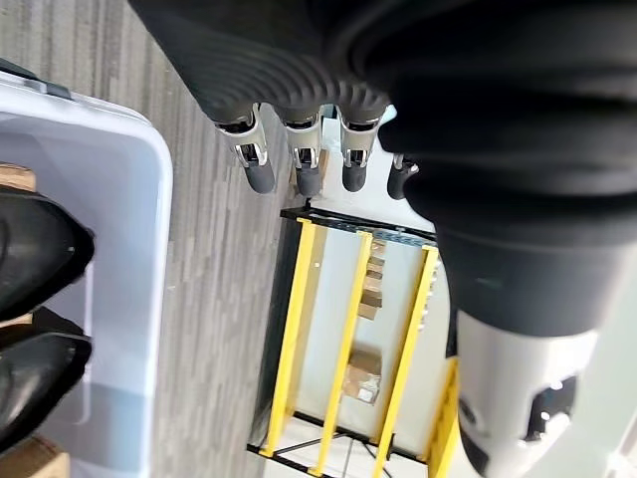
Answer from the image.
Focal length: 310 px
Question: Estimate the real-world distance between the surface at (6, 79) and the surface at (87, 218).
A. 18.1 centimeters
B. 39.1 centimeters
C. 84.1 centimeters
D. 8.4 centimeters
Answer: A. 18.1 centimeters

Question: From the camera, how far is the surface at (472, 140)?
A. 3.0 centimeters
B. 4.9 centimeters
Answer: B. 4.9 centimeters

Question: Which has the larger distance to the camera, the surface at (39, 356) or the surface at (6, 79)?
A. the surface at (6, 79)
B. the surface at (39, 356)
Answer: B. the surface at (39, 356)

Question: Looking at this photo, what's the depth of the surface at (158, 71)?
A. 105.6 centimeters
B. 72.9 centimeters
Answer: B. 72.9 centimeters

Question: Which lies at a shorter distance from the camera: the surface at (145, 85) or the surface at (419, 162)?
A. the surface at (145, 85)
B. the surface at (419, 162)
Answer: B. the surface at (419, 162)

